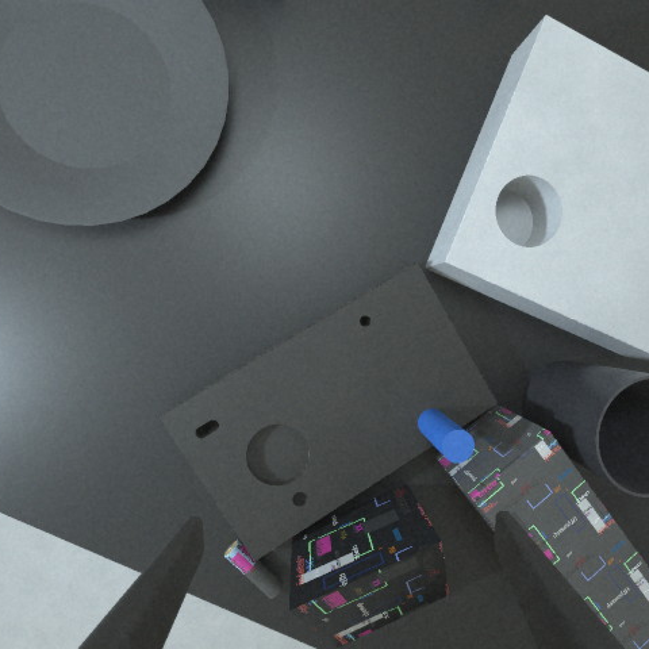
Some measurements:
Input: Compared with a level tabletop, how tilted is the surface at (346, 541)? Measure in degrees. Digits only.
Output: 90
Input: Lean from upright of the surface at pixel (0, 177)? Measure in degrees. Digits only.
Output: 67
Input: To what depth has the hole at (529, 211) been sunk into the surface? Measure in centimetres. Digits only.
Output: 4
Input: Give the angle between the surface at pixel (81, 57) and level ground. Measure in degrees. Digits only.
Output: 0
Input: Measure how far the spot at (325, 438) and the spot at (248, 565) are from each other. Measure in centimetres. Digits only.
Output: 11
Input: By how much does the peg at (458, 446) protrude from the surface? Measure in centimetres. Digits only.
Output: 6
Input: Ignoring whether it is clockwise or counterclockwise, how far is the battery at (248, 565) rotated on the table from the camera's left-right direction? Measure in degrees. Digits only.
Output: 47
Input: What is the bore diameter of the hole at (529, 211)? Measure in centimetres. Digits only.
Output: 5
